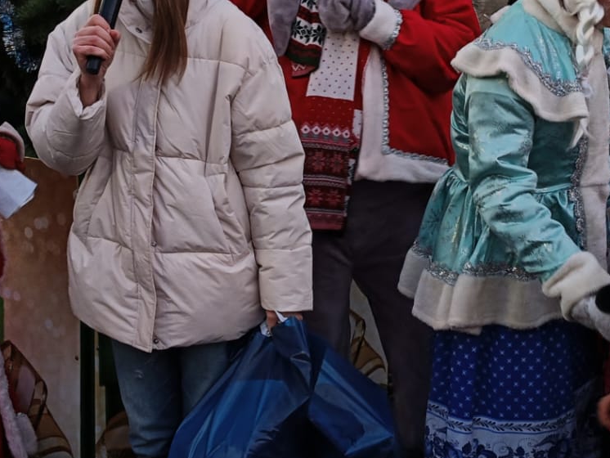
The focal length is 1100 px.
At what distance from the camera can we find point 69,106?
2741 mm

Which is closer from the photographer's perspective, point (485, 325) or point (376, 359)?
point (485, 325)

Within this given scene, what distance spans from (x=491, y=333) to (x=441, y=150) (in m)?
0.71

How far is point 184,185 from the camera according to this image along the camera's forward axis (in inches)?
113

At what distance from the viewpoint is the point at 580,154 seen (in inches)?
117

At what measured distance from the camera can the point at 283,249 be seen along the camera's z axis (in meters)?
2.92

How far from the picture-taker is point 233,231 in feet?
9.61

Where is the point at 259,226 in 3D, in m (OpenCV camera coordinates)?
(-0.12, -0.01, 2.94)

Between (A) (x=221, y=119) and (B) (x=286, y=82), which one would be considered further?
(B) (x=286, y=82)

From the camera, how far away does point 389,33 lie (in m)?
3.25

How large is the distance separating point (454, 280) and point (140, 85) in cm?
99

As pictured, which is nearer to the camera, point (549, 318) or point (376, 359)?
point (549, 318)

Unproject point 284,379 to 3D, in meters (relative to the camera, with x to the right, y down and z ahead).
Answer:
(-0.05, 0.38, 2.82)

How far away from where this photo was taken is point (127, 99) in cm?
289

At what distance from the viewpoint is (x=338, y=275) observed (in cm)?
344

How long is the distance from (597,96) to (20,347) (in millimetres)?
2015

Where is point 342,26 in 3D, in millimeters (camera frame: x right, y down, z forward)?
(111, -601, 3256)

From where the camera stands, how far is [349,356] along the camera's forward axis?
3.87 meters

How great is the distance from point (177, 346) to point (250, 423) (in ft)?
1.01

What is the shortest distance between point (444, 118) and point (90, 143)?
120 cm

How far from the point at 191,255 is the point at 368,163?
0.69 meters
